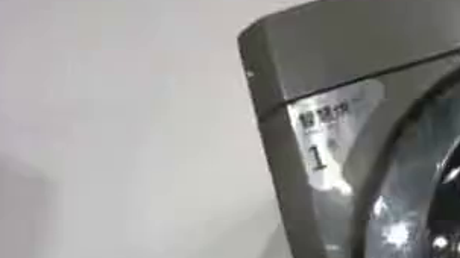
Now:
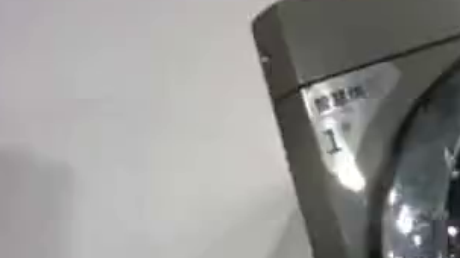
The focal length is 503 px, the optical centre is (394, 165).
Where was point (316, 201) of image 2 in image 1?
[300, 218]
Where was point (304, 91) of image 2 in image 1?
[289, 107]
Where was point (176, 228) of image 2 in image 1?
[160, 238]
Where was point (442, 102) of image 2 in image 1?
[428, 120]
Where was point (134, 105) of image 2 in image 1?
[119, 113]
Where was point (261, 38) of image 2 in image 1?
[247, 53]
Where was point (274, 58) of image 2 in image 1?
[259, 73]
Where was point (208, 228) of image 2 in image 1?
[192, 239]
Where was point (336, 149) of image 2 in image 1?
[320, 166]
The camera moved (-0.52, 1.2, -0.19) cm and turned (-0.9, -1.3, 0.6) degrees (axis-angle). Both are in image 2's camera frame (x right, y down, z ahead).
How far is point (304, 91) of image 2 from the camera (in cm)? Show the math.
In image 1: (289, 107)
Lens distortion: small
Corrected for the turn = (289, 107) rotated by (0.9, 1.3, -0.6) degrees = (300, 100)
Shift in y = 100 - 91 = 9 px, too small to triangulate
Estimated depth ~ 66.8 cm
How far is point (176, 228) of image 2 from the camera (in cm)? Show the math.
In image 1: (160, 238)
Lens distortion: small
Corrected for the turn = (160, 238) rotated by (0.9, 1.3, -0.6) degrees = (175, 232)
Shift in y = 232 - 228 = 4 px, too small to triangulate
Estimated depth ~ 148.5 cm
